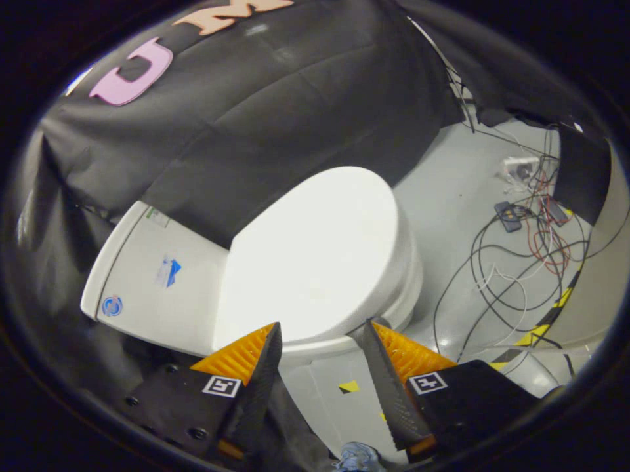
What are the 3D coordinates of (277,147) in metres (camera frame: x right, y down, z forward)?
(-0.123, -0.329, 0.640)

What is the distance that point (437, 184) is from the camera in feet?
2.676

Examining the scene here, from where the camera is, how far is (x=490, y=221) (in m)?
0.545

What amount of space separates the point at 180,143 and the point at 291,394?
3.231ft

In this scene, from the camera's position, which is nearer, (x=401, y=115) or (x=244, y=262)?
(x=244, y=262)

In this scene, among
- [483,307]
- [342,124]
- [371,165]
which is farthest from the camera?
[371,165]

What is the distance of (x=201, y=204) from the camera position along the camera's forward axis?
66.6 centimetres

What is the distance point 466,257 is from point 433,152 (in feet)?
2.591

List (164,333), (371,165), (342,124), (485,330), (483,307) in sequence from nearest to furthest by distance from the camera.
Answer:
(164,333) < (485,330) < (483,307) < (342,124) < (371,165)

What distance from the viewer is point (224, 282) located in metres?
0.496

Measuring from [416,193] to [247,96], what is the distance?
0.790 m

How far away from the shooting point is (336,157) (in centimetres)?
72.8

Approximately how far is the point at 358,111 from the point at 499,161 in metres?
0.706

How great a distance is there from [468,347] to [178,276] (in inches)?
28.67

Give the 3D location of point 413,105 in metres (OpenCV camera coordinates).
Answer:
(0.392, -0.626, 0.664)

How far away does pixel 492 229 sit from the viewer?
52.5cm

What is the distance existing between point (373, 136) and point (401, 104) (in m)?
0.217

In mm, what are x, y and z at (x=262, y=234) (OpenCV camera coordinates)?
(-112, -5, 451)

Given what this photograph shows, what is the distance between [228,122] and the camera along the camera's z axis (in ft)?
1.752

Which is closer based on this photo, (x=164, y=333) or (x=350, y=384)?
(x=164, y=333)

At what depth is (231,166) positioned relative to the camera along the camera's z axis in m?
0.629

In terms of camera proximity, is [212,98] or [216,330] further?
[212,98]

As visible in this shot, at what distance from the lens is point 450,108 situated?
769 mm
